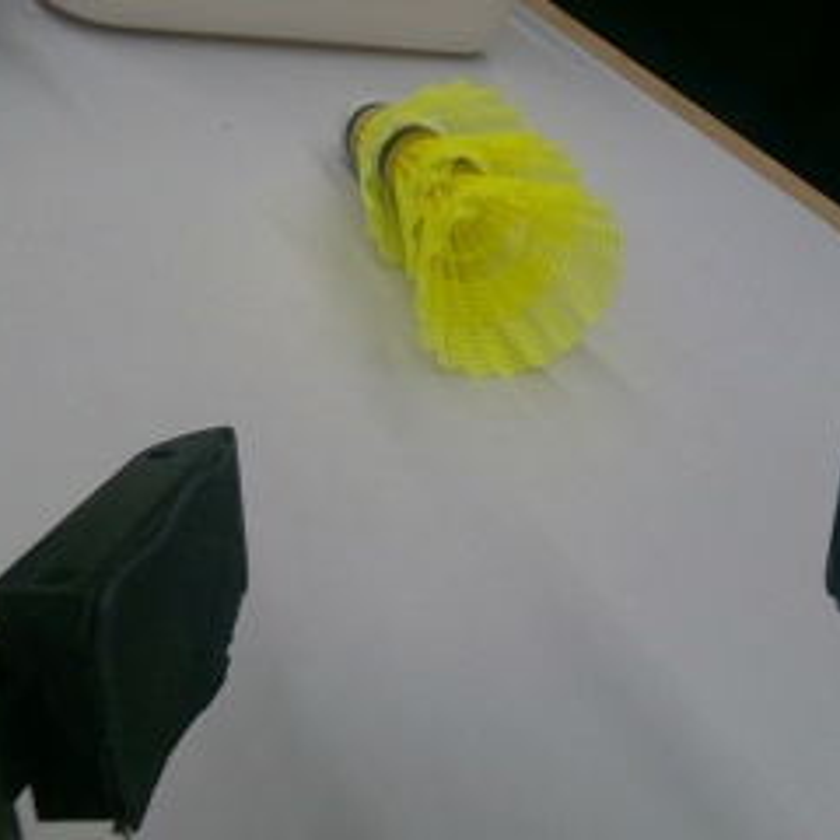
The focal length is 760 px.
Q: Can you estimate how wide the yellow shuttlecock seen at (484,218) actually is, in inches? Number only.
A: 2.4
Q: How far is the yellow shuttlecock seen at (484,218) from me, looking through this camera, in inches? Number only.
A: 9.4
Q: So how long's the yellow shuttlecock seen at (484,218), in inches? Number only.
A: 3.9
